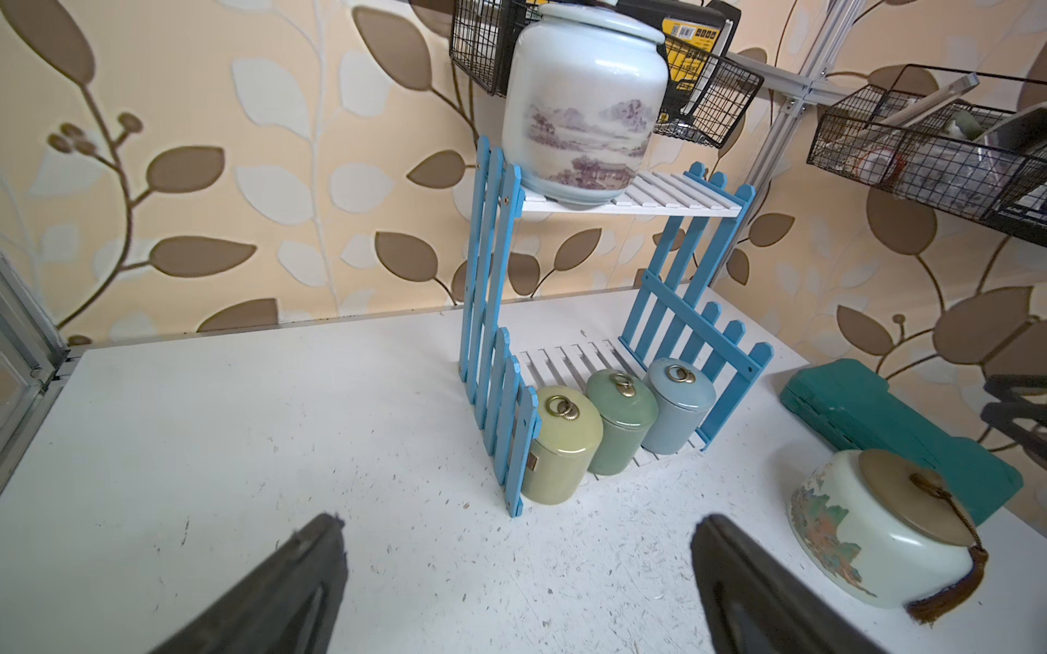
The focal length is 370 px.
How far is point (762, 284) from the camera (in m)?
0.863
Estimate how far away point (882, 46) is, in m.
0.635
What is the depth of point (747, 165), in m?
0.808
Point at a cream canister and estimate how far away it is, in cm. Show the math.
Location: (868, 539)
Endpoints: (837, 586), (945, 483)
Span in the image = √((945 − 837)² + (586 − 483)²) = 149 px
Physical span ≈ 14.4 cm
Depth = focal length × physical span ÷ span in the image = 370 × 14.4 ÷ 149 = 35.8 cm
